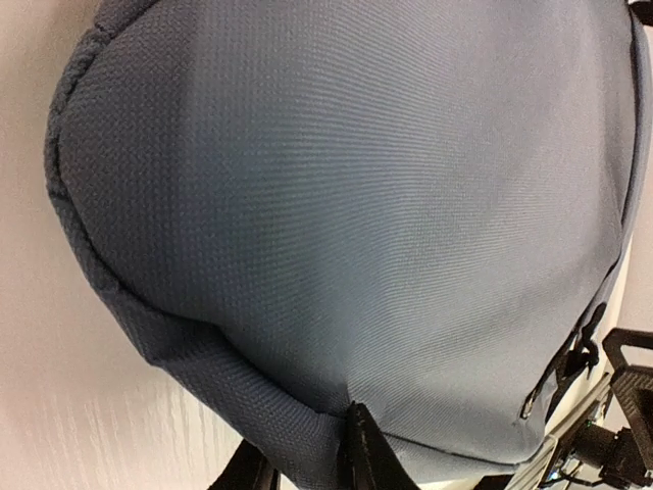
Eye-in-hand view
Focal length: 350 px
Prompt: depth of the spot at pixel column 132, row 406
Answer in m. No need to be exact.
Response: 0.10 m.

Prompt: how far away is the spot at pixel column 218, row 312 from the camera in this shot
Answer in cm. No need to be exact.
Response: 7 cm.

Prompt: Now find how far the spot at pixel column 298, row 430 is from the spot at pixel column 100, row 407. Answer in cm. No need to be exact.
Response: 7 cm.

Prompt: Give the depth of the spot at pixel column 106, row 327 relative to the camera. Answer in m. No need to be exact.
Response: 0.09 m.

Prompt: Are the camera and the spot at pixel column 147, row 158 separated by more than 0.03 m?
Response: Yes.

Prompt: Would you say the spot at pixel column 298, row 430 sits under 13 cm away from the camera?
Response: Yes.

